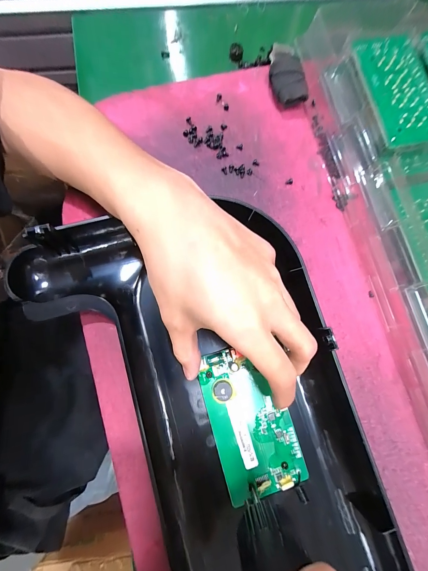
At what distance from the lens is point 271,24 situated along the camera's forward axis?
0.29 metres

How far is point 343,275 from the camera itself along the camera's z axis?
0.23 m

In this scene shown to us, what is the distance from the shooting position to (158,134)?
0.791 feet

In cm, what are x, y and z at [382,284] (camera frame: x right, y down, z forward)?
(15.0, -0.1, 23.0)

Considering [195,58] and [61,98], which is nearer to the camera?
[61,98]

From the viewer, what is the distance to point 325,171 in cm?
25.2

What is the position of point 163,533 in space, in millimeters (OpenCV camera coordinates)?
(-36, 176, 184)

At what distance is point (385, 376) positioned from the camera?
219mm

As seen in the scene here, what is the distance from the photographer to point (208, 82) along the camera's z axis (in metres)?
0.26

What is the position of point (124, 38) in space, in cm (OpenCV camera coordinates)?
(-9.4, -25.8, 27.0)

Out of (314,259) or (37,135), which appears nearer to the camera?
(37,135)

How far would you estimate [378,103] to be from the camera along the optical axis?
0.720ft

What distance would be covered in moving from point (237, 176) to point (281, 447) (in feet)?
0.76

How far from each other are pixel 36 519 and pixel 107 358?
26.0cm

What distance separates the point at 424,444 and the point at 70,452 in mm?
378

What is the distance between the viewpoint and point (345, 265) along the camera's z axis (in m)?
0.24

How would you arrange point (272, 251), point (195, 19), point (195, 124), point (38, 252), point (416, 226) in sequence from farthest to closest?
1. point (195, 19)
2. point (195, 124)
3. point (416, 226)
4. point (38, 252)
5. point (272, 251)

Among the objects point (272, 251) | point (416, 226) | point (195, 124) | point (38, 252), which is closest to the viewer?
point (272, 251)

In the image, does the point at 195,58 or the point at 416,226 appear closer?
the point at 416,226

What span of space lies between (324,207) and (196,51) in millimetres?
229

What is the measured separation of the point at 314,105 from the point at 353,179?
0.09m

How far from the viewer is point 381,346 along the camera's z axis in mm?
223

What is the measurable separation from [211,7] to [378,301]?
1.135 feet
